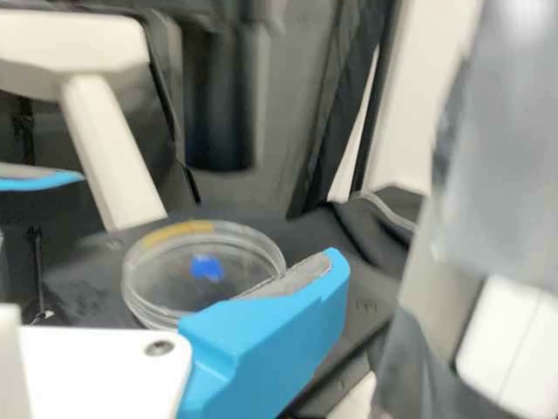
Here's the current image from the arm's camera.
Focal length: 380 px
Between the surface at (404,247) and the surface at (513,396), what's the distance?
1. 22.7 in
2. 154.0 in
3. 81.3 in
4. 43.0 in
1
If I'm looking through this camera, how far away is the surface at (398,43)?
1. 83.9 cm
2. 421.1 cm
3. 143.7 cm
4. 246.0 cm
1
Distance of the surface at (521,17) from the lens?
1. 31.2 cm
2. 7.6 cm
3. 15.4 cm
2
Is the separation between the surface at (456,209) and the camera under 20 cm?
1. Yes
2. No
1
